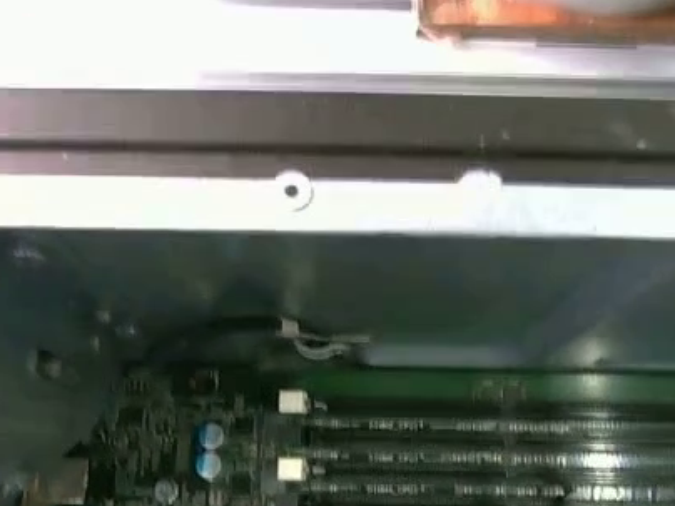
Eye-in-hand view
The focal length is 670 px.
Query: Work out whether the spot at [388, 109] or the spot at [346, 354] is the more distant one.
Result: The spot at [346, 354]
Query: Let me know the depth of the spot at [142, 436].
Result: 21.4 centimeters
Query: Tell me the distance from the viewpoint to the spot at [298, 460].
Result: 19.4 centimeters
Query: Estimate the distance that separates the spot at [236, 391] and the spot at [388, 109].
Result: 15.5 centimeters
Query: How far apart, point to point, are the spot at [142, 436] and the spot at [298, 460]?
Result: 5.6 centimeters
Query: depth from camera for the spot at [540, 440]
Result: 21.4 centimeters
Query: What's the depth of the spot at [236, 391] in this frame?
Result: 22.0 centimeters
